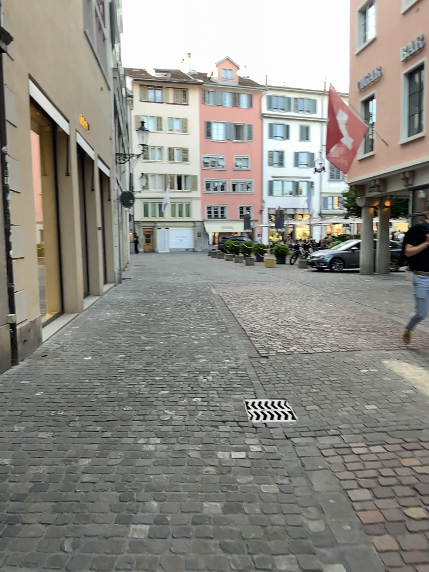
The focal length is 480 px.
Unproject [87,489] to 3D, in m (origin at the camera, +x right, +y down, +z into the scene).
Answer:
(-0.67, 1.11, 2.53)

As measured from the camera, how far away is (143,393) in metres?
4.11

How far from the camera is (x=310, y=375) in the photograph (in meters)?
4.67

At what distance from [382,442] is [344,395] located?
37.2 inches

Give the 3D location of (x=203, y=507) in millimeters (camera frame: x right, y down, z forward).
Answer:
(-52, 1142, 2391)

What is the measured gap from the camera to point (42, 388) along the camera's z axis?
421 cm

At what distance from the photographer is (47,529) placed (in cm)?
219

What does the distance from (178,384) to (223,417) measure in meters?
0.87

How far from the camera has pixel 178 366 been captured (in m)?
4.96

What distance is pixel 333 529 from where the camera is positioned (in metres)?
2.23

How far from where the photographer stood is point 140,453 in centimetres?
297

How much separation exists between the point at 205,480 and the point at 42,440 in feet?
3.90

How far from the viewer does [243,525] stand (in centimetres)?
226

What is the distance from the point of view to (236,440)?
323 centimetres

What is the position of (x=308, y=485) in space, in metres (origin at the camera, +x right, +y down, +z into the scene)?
(0.53, 1.14, 2.64)
